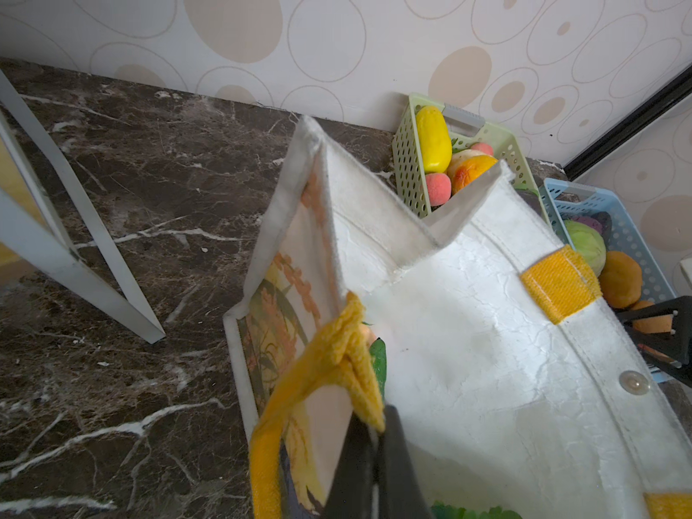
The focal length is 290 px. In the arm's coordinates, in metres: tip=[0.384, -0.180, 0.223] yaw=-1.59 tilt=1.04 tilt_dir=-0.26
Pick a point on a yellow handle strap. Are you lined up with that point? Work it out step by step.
Yellow handle strap: pixel (334, 361)
Spot straight below the gripper: (283, 438)
Error right in the image ≈ -0.017 m (measured parallel to the ground, though from here the point appears right of the landing spot)
Error up in the image ≈ 0.015 m
Image right, in the arm's axes = (cos(yaw), sin(yaw)) = (cos(-1.59), sin(-1.59)) = (-0.019, -1.000)
Image up, in the arm's axes = (-sin(yaw), cos(yaw)) = (1.000, -0.019)
Move = error right * image right + error up * image up = -0.017 * (-0.019, -1.000) + 0.015 * (1.000, -0.019) = (0.015, 0.017) m
Target = tip + move = (0.384, -0.180) + (0.015, 0.017) = (0.399, -0.163) m
Length of the move = sqrt(0.015^2 + 0.017^2) = 0.023 m
Lined up (within 0.02 m)? 0.023 >= 0.02, so no
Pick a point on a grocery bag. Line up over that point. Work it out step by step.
Grocery bag: pixel (542, 427)
Spot straight below the gripper: (283, 438)
Error right in the image ≈ 0.186 m
Error up in the image ≈ 0.003 m
Image right, in the arm's axes = (cos(yaw), sin(yaw)) = (cos(-1.59), sin(-1.59)) = (-0.019, -1.000)
Image up, in the arm's axes = (-sin(yaw), cos(yaw)) = (1.000, -0.019)
Move = error right * image right + error up * image up = 0.186 * (-0.019, -1.000) + 0.003 * (1.000, -0.019) = (-0.001, -0.186) m
Target = tip + move = (0.384, -0.180) + (-0.001, -0.186) = (0.383, -0.366) m
Length of the move = sqrt((-0.001)^2 + (-0.186)^2) = 0.186 m
Already lined up (within 0.02 m)? 0.186 >= 0.02, so no
